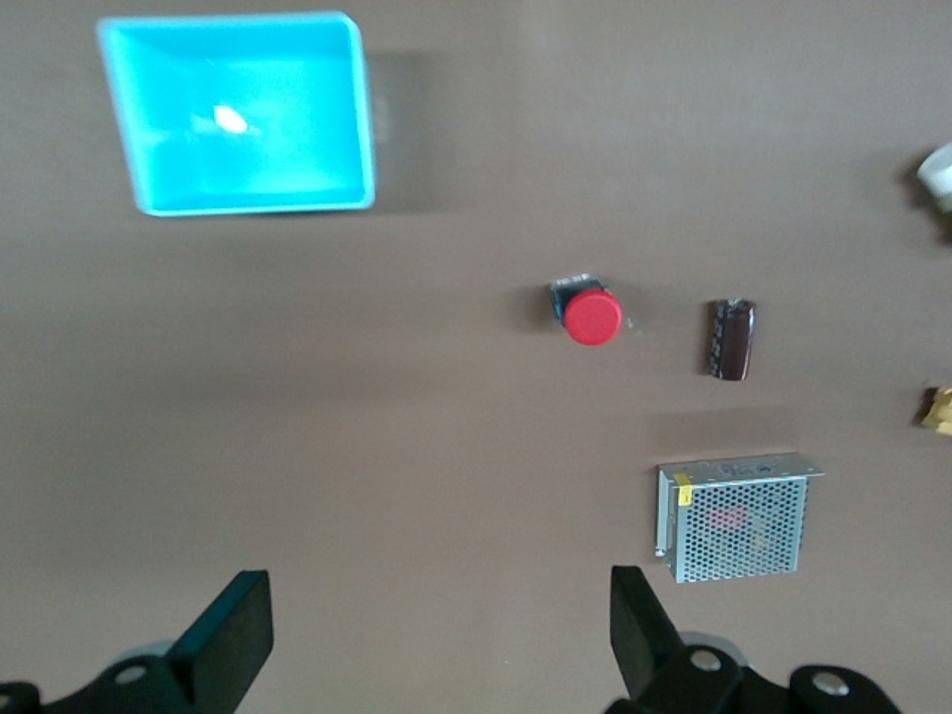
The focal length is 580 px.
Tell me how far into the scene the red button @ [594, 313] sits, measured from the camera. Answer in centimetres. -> Maybe 38.4 cm.
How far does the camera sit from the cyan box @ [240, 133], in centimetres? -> Roughly 41.1 cm.
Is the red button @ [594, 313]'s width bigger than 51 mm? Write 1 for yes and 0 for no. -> 0
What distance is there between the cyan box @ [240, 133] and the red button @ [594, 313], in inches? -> Straight line: 11.1 in.
